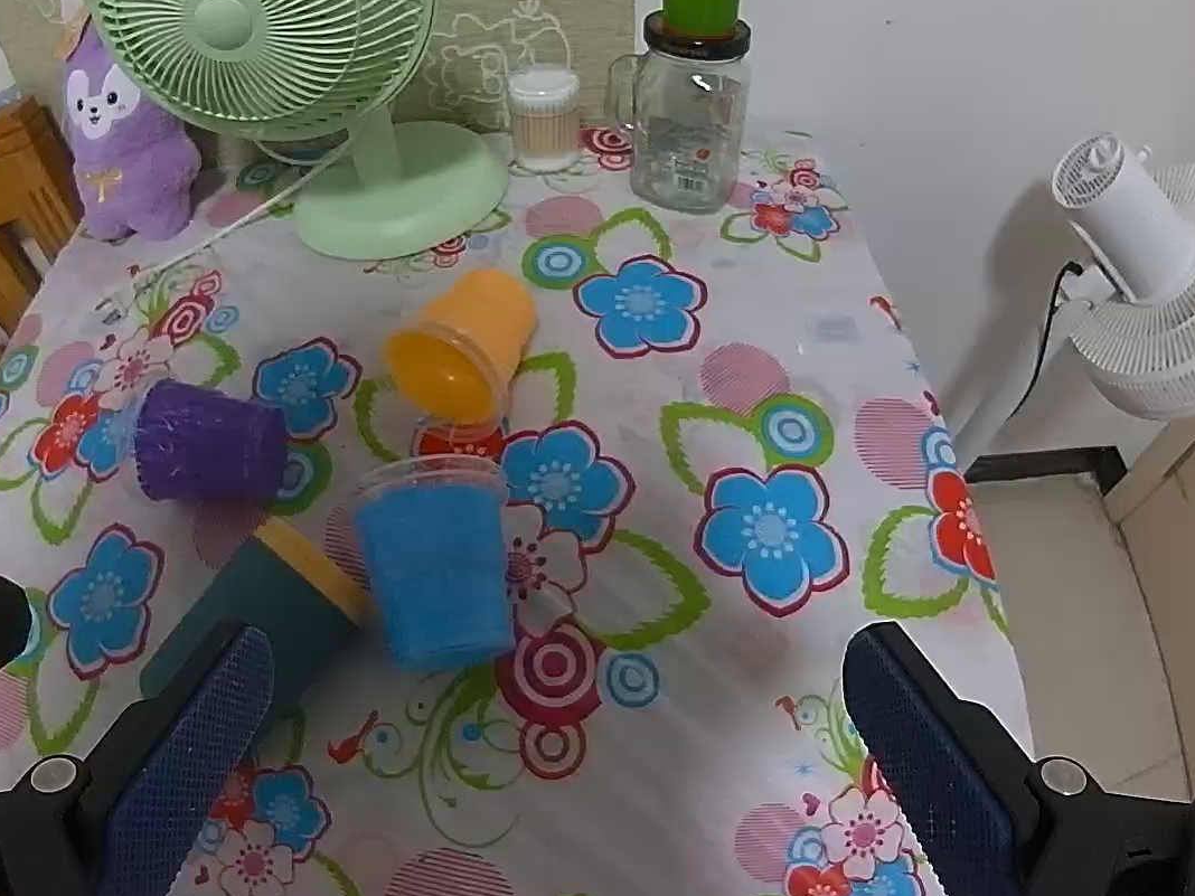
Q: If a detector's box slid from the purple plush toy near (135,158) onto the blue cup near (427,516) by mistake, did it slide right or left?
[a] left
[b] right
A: b
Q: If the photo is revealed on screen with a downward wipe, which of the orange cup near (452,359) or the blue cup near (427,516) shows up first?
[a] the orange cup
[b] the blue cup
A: a
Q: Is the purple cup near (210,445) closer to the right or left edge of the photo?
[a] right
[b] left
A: b
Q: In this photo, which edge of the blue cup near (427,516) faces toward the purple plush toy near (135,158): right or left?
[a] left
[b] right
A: a
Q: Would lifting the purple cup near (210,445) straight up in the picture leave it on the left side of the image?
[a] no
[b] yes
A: b
